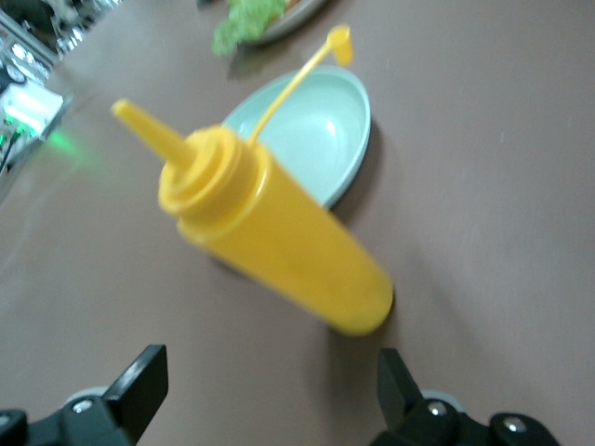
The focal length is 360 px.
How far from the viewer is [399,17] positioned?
14.52 inches

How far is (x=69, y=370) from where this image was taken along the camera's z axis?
359 millimetres

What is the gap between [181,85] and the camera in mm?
589

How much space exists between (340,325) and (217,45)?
44.1cm

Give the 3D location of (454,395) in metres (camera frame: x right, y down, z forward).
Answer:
(0.078, 0.086, 0.180)

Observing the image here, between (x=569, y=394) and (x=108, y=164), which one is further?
(x=108, y=164)

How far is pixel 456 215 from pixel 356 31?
0.893 feet

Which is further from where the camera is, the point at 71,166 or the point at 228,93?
the point at 71,166

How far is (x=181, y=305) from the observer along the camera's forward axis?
32.1cm

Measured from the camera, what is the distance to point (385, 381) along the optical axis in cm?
13.4

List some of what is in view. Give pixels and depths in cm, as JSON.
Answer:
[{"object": "mint plate", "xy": [321, 139], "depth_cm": 32.6}]

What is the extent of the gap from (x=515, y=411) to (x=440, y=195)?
0.428ft

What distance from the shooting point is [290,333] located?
24.8 cm

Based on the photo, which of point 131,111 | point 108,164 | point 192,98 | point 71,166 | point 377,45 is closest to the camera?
point 131,111

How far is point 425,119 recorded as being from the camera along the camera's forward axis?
0.922 feet

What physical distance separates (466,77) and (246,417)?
29.7 cm

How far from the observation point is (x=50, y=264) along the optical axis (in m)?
0.507

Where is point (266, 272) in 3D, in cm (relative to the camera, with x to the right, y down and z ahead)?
(-1.4, 2.0, 14.9)
